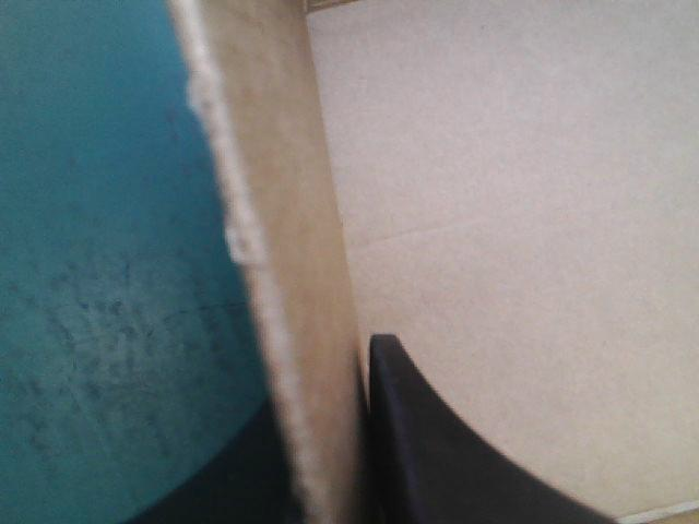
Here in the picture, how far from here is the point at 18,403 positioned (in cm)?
17.2

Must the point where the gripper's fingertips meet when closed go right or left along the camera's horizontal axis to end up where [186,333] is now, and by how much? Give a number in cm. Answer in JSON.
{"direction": "left", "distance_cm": 5.1}

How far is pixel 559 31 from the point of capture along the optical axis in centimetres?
15.3

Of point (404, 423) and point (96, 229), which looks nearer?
point (404, 423)

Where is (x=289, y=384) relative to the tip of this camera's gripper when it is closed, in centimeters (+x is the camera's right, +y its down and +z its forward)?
(-1.1, -0.6, -2.9)

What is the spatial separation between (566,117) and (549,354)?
72 mm

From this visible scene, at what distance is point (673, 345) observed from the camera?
16.8cm

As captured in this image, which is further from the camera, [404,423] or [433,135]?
[433,135]

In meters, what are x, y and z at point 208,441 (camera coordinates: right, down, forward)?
(-0.044, 0.067, 0.175)

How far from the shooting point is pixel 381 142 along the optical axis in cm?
15.9

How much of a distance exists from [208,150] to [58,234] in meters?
0.052

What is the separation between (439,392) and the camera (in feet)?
0.558

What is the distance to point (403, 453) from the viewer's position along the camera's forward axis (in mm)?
74

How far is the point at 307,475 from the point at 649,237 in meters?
0.136

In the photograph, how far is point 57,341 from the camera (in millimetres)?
169

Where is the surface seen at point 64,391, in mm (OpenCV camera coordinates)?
(-88, 49, 172)

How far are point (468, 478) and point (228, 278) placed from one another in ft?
0.369

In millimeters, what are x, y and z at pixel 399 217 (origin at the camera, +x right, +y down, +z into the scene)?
(16, -5, 163)

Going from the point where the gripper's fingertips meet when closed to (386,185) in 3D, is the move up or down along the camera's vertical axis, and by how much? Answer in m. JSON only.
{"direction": "up", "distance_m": 0.047}

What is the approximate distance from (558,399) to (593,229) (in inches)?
2.13

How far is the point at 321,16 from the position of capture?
153 mm

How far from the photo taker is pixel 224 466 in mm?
71

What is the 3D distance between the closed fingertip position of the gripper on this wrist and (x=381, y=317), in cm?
4.8

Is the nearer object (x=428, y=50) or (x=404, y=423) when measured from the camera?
(x=404, y=423)
